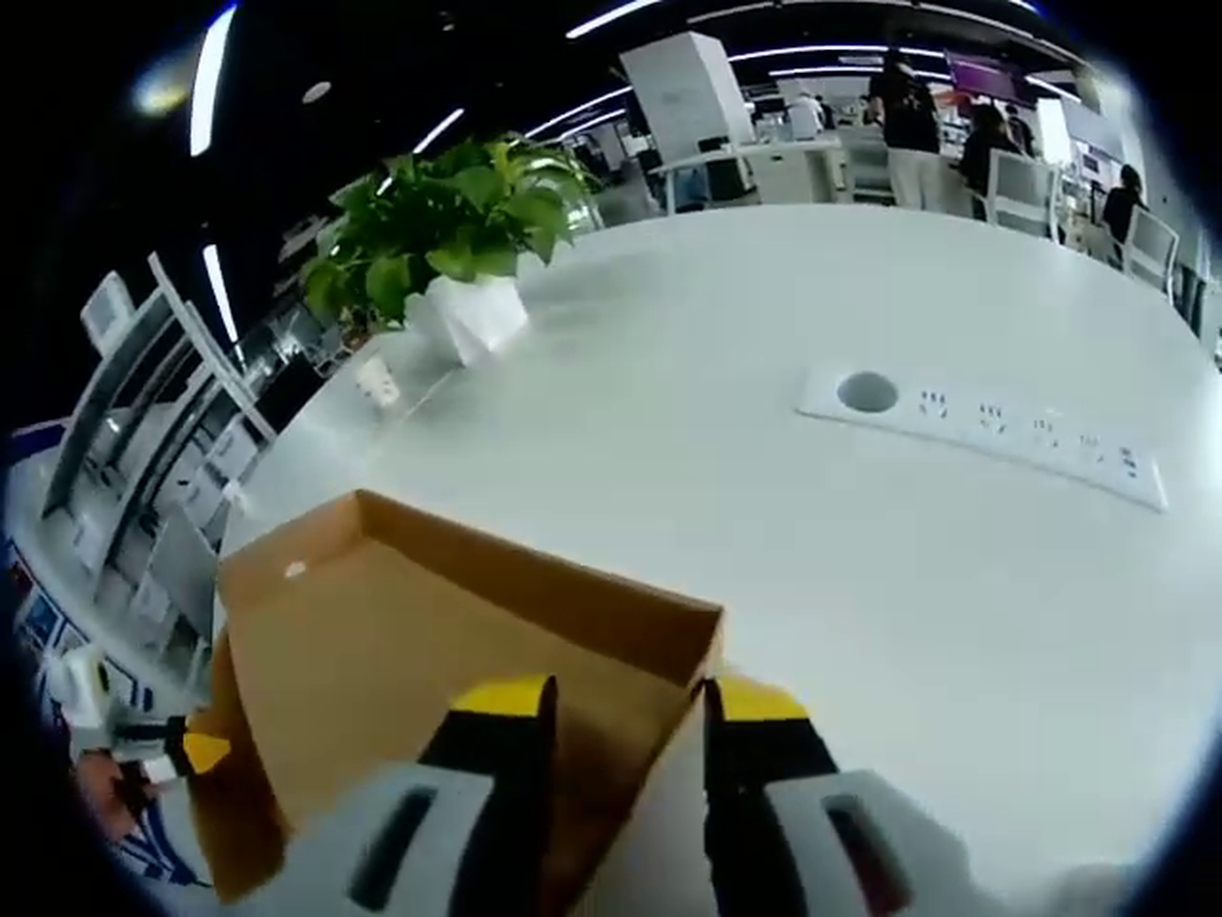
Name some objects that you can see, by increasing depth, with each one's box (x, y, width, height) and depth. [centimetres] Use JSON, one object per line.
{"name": "green potted plant", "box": [302, 138, 284, 225], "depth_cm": 32.7}
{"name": "white power socket", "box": [355, 353, 46, 56], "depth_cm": 49.8}
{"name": "white cabinet", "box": [748, 149, 86, 55], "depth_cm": 192.3}

